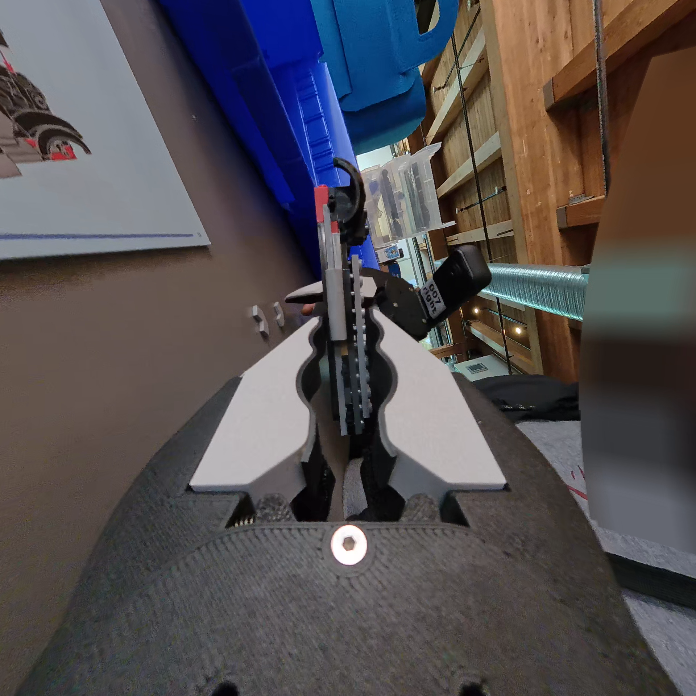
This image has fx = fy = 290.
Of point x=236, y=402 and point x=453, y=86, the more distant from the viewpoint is point x=453, y=86.
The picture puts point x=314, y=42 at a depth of 0.418 m.
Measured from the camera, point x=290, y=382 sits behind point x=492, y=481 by 0.028 m.
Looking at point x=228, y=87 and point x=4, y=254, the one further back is point x=228, y=87.
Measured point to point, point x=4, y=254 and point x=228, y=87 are 0.238 m apart.
